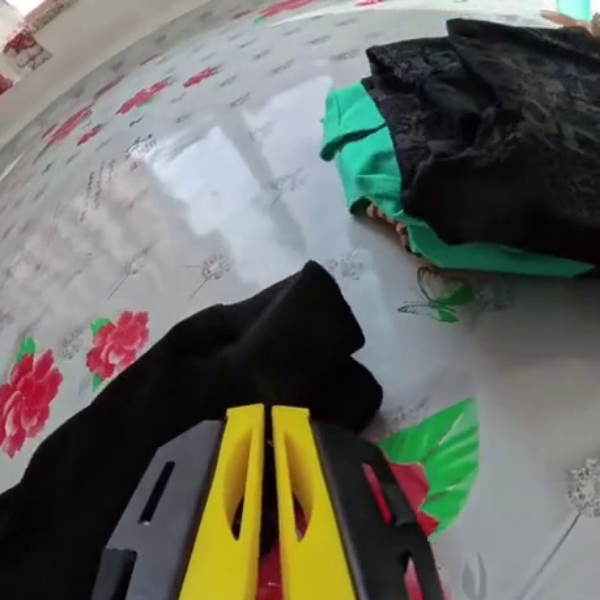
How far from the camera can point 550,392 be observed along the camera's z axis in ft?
0.674

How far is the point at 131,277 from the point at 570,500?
45.5 centimetres

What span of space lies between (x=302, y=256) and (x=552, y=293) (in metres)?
0.206

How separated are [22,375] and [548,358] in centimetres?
55.2

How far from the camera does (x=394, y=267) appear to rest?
29.9cm

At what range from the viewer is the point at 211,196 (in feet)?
1.462

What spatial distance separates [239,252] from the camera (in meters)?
0.366

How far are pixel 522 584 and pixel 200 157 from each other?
585mm

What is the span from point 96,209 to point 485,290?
566 mm

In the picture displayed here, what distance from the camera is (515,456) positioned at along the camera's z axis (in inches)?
7.45

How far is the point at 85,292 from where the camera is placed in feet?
1.403

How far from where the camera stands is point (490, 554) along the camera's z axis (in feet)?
0.523

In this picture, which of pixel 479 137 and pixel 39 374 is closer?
pixel 479 137

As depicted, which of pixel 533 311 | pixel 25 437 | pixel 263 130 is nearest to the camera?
pixel 533 311

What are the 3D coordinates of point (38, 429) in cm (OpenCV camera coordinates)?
(-28.8, 12.4, 32.0)

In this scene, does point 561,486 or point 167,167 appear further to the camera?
point 167,167

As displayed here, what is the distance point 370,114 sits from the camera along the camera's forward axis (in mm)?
313

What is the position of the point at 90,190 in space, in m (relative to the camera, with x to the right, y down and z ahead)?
(-0.371, -0.225, 0.618)

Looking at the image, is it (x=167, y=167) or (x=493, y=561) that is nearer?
(x=493, y=561)

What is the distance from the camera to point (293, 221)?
1.208ft

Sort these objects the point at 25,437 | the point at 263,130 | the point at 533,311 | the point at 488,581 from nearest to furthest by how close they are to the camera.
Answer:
1. the point at 488,581
2. the point at 533,311
3. the point at 25,437
4. the point at 263,130

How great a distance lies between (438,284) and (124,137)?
0.716 metres

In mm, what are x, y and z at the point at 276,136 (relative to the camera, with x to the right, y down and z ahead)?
(-26, -220, 484)
